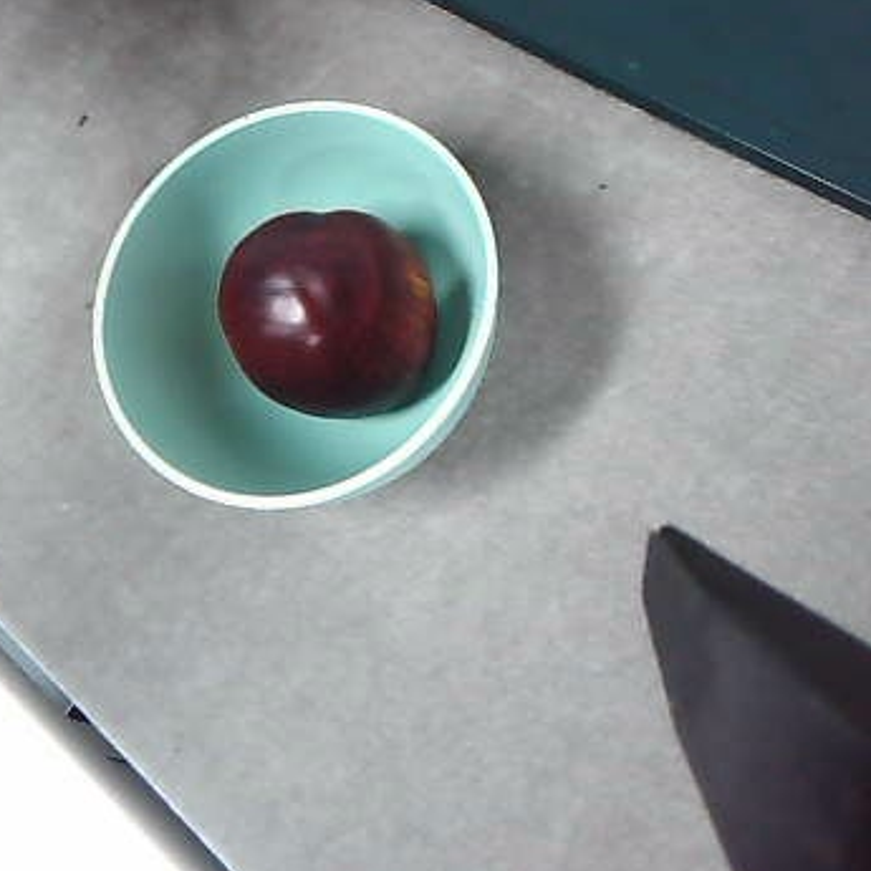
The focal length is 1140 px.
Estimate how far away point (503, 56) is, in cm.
38.2
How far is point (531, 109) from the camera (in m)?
0.372
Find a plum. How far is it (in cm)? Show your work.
Position in the image: (329, 311)
Endpoints: (220, 314), (438, 314)
Span in pixels = 438 - 220 = 218 px
Physical span ≈ 6.3 cm
Depth = focal length * physical span / span in pixels = 1140 * 6.3 / 218 = 32.9 cm
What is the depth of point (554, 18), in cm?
37.7
